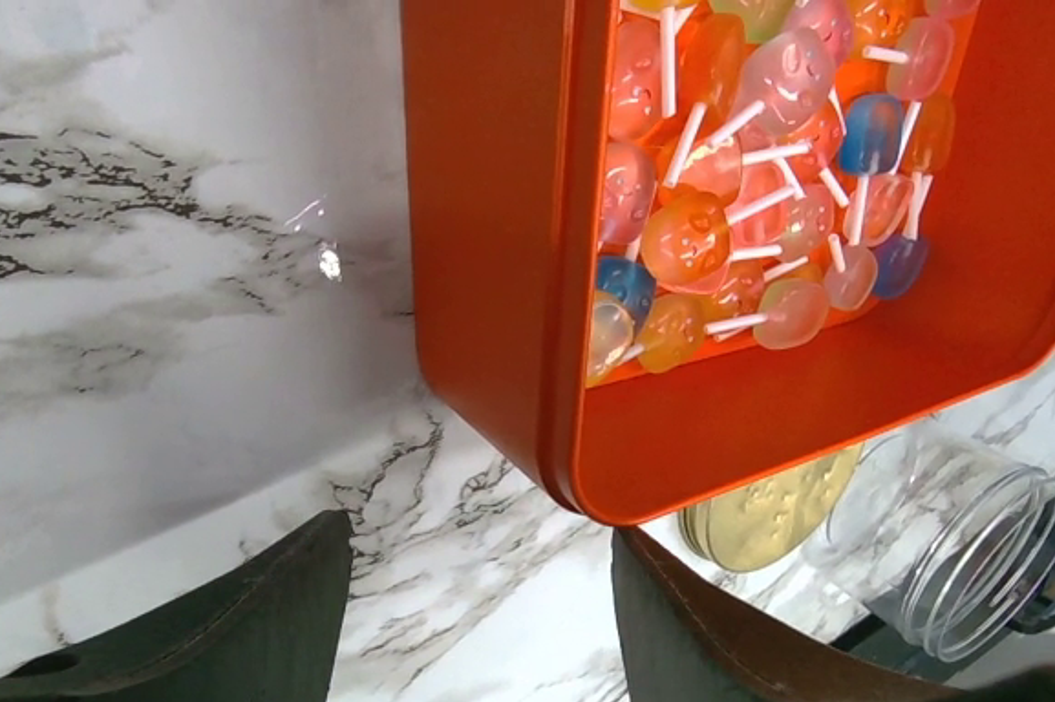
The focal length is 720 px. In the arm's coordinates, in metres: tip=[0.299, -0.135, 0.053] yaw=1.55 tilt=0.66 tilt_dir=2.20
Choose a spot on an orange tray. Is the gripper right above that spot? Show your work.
Orange tray: at (505, 77)
Where the gripper would land: (400, 459)
Error right in the picture: about 0.004 m
Error up in the picture: about 0.085 m
Picture right, in the arm's axes = (cos(yaw), sin(yaw)) = (cos(1.55), sin(1.55)) = (0.021, 1.000)
Picture up, in the arm's axes = (-sin(yaw), cos(yaw)) = (-1.000, 0.021)
Move = error right * picture right + error up * picture up = 0.004 * (0.021, 1.000) + 0.085 * (-1.000, 0.021) = (-0.085, 0.006) m
New position = tip + move = (0.299, -0.135) + (-0.085, 0.006) = (0.214, -0.129) m
Distance to move = sqrt((-0.085)^2 + 0.006^2) = 0.085 m
Lined up (within 0.02 m)? 0.085 >= 0.02, so no
